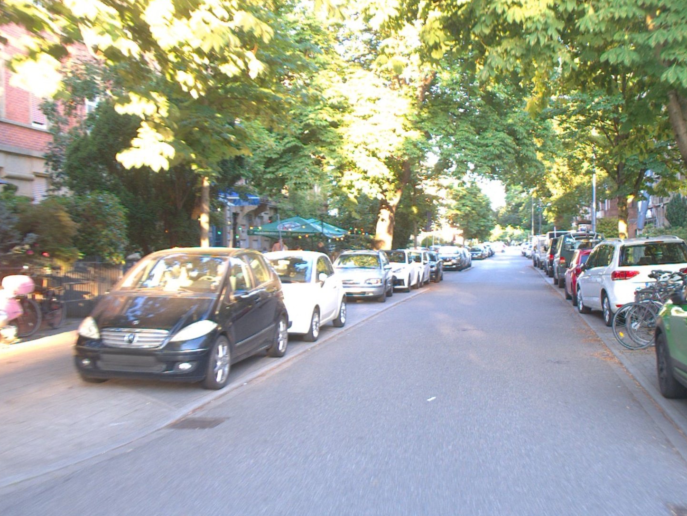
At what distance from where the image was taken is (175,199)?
20713 mm

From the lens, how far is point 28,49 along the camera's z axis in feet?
22.6

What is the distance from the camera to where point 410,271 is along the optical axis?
91.0 feet

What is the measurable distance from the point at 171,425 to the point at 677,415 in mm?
4772

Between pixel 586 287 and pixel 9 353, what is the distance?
12.1m

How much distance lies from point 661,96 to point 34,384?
9439 millimetres

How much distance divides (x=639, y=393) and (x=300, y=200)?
42.7 m

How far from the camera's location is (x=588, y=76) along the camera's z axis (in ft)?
49.4

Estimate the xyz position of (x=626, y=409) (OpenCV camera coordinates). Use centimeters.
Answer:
(277, 141, 745)

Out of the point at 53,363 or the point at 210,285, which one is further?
the point at 53,363

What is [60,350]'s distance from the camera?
11473 millimetres

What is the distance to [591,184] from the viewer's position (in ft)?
172

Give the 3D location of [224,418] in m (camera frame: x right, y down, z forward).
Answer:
(-1.16, 1.49, 7.48)

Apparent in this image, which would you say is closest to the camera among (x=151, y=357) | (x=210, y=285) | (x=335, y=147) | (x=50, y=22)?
(x=50, y=22)

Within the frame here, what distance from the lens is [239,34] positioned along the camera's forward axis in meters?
7.12

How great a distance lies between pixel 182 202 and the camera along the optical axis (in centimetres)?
2089

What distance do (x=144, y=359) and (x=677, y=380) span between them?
5.82m

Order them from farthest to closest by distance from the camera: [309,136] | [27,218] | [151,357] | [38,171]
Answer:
[309,136] → [38,171] → [27,218] → [151,357]

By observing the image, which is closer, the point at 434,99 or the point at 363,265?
the point at 363,265

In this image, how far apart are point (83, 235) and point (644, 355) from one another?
11.6m

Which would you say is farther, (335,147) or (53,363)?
(335,147)

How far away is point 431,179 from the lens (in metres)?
47.5

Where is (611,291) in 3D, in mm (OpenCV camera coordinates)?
(5236, 615, 14923)
